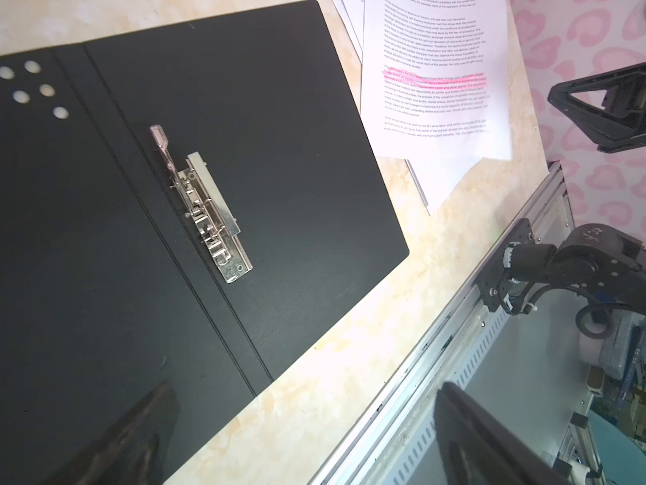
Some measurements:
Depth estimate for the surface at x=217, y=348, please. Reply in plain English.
Estimated at 23.9 centimetres.
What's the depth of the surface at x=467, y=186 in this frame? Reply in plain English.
I'd estimate 46.2 centimetres.
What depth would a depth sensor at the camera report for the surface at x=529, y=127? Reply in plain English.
Somewhere near 58.4 centimetres.
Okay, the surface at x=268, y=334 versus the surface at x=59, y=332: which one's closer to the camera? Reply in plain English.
Closer: the surface at x=59, y=332
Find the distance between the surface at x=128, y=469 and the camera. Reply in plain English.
Estimated at 6.7 centimetres.
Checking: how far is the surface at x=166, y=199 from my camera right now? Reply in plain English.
About 21.7 centimetres from the camera.
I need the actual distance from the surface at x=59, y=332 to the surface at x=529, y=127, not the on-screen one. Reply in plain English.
They're about 77.9 centimetres apart.
